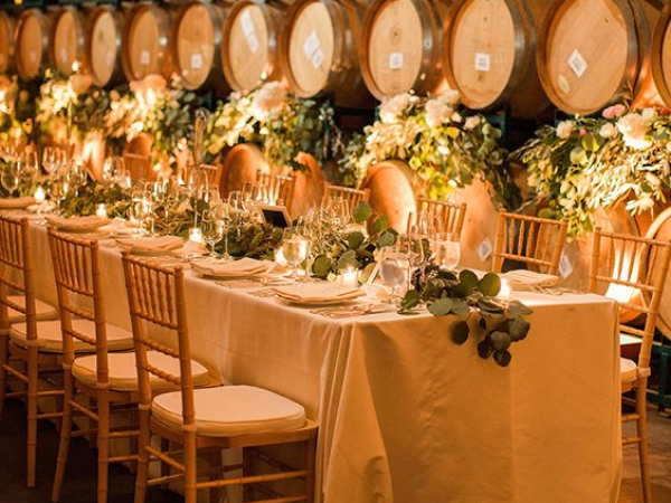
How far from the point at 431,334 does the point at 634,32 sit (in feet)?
10.1

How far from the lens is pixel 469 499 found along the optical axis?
484 centimetres

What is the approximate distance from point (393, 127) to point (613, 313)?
3929 millimetres

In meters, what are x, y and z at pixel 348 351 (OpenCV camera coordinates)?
(0.03, 0.26, 4.54)

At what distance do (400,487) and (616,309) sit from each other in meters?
0.97

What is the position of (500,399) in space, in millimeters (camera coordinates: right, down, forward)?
(468, 420, 4900)

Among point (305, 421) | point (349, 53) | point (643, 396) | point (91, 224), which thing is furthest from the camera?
point (349, 53)

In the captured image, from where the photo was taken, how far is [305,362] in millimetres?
4823

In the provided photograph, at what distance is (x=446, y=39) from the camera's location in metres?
8.73

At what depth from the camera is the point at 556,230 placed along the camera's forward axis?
8013 mm

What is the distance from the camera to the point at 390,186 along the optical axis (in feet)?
29.8

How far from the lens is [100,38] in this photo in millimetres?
13475

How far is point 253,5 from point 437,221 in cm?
536

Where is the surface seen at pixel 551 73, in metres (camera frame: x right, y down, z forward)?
(1.00, -0.83, 8.01)

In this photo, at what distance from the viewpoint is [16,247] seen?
628cm

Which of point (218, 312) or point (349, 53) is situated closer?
point (218, 312)

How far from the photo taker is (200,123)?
8416mm

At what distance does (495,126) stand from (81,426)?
2881 mm

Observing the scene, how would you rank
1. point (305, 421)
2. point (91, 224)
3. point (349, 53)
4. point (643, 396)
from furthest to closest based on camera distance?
point (349, 53), point (91, 224), point (643, 396), point (305, 421)

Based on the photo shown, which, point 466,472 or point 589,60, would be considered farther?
point 589,60

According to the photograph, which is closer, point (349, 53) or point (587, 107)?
point (587, 107)

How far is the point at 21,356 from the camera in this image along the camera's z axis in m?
6.23

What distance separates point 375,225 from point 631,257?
0.90m
